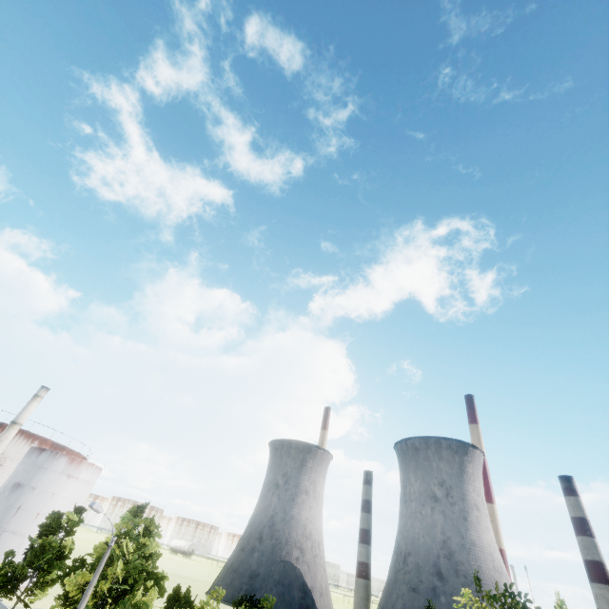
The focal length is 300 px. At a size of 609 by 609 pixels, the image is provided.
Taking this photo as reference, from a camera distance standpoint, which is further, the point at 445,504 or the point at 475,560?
the point at 445,504

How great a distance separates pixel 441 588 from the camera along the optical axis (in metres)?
62.4

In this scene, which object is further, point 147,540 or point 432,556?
point 432,556

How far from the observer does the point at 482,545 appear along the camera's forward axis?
68.3 m

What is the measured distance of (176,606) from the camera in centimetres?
1758

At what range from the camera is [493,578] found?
210 ft

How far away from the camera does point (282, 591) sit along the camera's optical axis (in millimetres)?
78750

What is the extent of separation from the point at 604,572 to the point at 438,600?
110 ft

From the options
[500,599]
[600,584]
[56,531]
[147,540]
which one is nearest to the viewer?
[500,599]

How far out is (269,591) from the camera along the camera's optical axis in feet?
257

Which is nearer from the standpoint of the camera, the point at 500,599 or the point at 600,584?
the point at 500,599

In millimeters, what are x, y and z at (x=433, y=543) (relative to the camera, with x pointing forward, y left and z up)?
(68938, -29191, -54181)

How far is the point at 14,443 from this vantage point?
7481cm

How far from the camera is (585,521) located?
66.4 meters

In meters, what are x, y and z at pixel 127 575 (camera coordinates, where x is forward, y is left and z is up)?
(19.91, 11.54, -17.70)

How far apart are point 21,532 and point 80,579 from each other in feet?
144

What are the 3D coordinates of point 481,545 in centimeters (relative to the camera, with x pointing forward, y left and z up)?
(6819, -3974, -5402)

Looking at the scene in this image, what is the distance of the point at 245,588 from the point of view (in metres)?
79.5

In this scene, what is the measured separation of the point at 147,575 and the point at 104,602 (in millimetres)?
5919

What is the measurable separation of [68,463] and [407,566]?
73.5m

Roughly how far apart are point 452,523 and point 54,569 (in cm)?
7649

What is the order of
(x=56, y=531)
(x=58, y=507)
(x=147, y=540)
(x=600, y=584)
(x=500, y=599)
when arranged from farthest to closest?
(x=600, y=584)
(x=58, y=507)
(x=56, y=531)
(x=147, y=540)
(x=500, y=599)

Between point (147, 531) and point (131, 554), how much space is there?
73.6 inches
